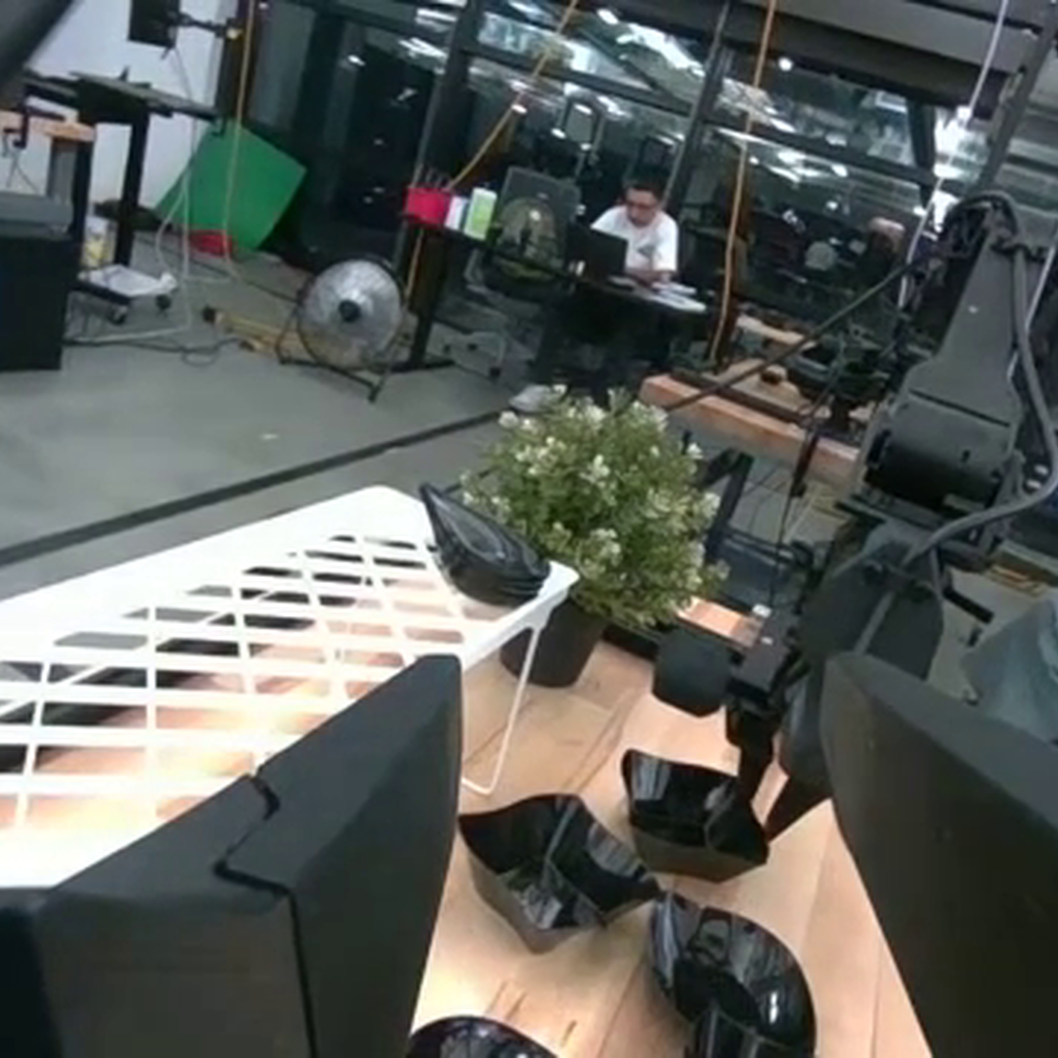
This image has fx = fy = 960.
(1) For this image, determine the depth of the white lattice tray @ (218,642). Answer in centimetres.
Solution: 38.5 cm, roughly.
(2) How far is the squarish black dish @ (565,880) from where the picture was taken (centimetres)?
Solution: 49.4 cm, roughly.
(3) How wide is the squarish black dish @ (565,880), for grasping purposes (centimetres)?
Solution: I'd say 7.8 cm.
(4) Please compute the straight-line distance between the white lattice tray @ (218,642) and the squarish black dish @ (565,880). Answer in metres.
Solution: It comes to 0.223 m.
